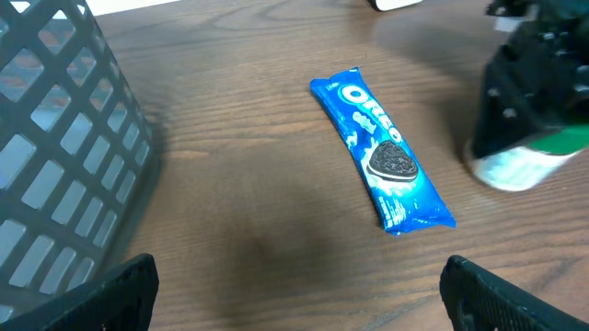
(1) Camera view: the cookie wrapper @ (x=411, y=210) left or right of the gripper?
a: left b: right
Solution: b
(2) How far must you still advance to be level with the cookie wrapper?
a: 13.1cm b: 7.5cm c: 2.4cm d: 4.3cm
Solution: a
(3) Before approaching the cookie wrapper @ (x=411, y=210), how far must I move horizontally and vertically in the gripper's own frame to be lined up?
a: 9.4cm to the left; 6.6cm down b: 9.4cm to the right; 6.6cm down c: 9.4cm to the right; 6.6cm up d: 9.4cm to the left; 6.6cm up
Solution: b
